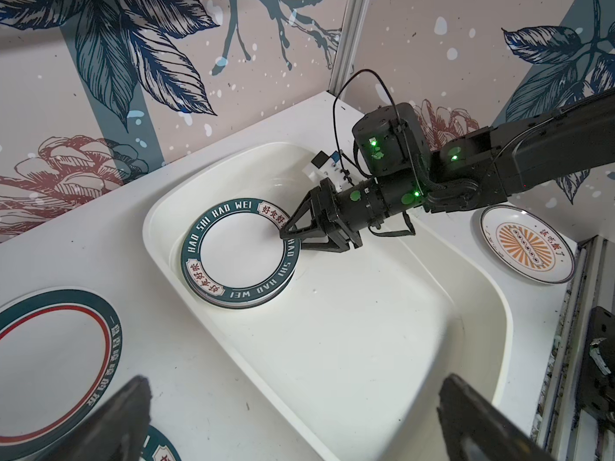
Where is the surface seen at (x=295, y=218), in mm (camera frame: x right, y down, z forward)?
(-18, -17, 433)

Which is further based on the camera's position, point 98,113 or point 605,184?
point 605,184

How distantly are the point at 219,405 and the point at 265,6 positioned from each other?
656 mm

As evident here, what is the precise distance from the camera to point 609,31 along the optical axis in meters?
0.505

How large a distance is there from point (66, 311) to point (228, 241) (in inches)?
9.03

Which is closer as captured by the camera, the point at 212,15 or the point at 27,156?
the point at 27,156

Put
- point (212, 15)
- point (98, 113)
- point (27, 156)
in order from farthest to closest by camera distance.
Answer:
1. point (212, 15)
2. point (98, 113)
3. point (27, 156)

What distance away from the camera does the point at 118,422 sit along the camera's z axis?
77mm

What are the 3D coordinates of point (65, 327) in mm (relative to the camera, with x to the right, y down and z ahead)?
(-312, 116, 368)

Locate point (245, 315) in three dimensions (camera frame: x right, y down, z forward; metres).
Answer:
(-0.090, 0.114, 0.423)

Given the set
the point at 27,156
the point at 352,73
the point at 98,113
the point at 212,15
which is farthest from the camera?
the point at 352,73

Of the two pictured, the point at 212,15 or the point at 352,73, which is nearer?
the point at 212,15

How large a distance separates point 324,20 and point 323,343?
70.4 centimetres

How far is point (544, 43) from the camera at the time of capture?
56.2 centimetres

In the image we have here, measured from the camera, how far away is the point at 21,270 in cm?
40.3

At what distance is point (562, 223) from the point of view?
708 mm

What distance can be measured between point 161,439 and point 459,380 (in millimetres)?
346

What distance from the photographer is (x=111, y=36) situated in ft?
1.333

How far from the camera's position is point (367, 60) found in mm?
809

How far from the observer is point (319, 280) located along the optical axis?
481mm

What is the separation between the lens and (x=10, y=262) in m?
0.407

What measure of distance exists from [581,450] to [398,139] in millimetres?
449

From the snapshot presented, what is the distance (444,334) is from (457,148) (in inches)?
10.46
